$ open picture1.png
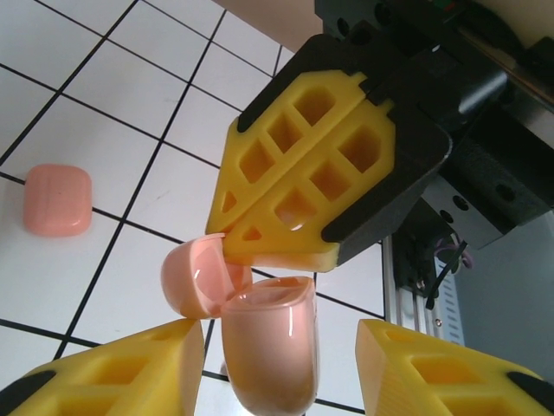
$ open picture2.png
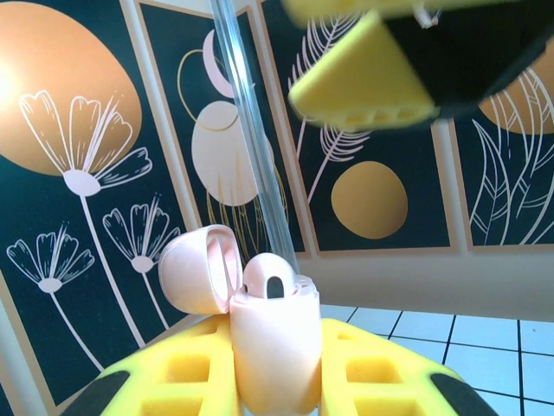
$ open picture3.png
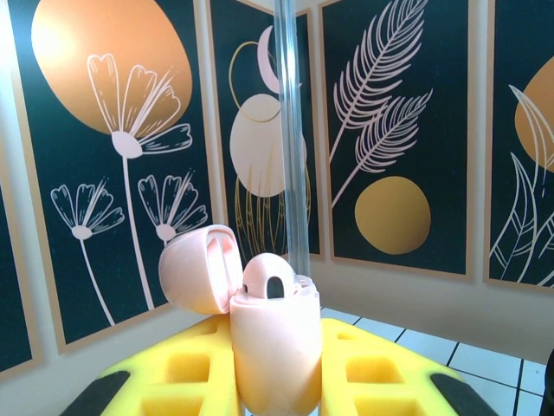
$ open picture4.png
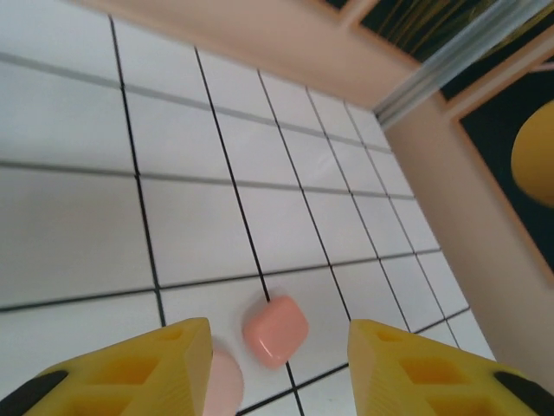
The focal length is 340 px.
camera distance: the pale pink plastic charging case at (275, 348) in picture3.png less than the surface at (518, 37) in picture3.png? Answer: Yes.
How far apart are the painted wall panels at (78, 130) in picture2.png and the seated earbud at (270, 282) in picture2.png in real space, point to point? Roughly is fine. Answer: 58 cm.
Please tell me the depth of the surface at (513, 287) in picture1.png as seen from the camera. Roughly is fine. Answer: 56 cm.
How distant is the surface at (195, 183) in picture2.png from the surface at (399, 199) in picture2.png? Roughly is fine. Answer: 44 cm.
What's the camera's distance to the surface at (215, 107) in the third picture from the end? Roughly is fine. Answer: 80 cm.
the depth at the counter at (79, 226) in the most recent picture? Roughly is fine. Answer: 24 cm.
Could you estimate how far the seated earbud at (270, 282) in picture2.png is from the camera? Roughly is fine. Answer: 7 cm.
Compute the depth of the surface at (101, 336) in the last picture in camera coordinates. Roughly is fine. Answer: 22 cm.
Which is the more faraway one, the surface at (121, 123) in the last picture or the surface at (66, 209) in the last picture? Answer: The surface at (121, 123) in the last picture.
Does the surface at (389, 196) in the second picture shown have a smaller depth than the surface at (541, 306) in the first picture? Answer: No.
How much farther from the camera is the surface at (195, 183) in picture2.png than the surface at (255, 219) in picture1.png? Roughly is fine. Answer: 63 cm.
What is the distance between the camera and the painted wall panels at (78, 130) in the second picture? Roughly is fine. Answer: 54 cm.
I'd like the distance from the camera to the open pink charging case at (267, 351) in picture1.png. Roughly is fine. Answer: 7 cm.
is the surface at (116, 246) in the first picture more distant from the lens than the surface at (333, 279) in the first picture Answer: No.
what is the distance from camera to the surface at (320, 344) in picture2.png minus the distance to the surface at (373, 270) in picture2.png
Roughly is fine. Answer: -74 cm.
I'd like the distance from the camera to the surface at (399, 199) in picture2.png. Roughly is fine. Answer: 73 cm.
